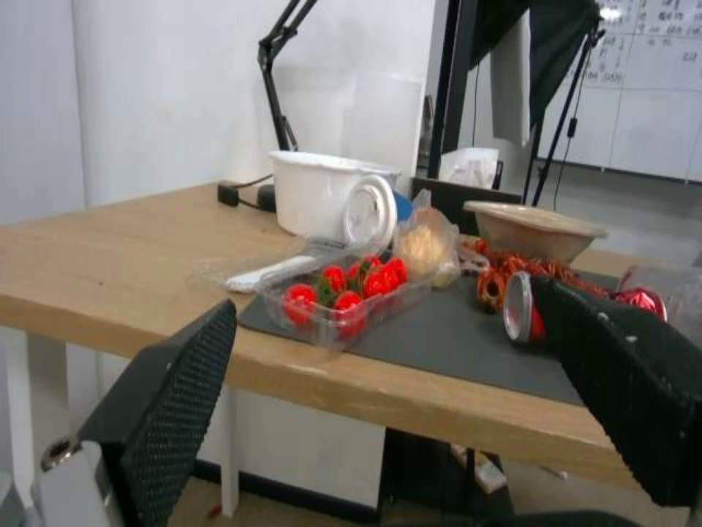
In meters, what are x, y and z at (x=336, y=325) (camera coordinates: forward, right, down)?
(0.255, -0.011, 0.029)

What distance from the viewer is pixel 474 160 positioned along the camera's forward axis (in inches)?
29.98

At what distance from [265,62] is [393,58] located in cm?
28.0

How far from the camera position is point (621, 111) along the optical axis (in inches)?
88.57

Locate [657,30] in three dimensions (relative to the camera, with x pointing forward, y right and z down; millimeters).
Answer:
(2144, 1844, -1100)

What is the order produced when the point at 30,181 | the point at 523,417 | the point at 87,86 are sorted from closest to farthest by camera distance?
the point at 523,417 → the point at 30,181 → the point at 87,86

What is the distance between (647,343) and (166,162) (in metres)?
1.035

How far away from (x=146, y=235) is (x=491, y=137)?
2.444m

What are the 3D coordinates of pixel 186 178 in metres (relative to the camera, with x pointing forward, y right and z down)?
(0.927, -0.433, -0.183)

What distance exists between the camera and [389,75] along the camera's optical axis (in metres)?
0.799

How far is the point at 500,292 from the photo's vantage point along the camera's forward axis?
37.6 centimetres

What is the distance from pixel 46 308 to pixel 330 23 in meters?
0.704

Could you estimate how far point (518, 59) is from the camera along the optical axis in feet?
3.878

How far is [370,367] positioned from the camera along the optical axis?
0.884 ft

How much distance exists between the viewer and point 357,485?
1.040m

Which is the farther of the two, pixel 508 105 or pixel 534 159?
pixel 534 159

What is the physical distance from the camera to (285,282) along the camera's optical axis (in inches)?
13.57

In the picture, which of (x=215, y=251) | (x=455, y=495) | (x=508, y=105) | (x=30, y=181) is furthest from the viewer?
(x=508, y=105)

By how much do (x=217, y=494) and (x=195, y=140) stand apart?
77.6cm

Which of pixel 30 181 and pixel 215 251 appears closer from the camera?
pixel 215 251

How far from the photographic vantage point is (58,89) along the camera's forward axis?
0.846m

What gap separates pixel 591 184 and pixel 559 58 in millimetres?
1821

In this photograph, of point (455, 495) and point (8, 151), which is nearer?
point (8, 151)
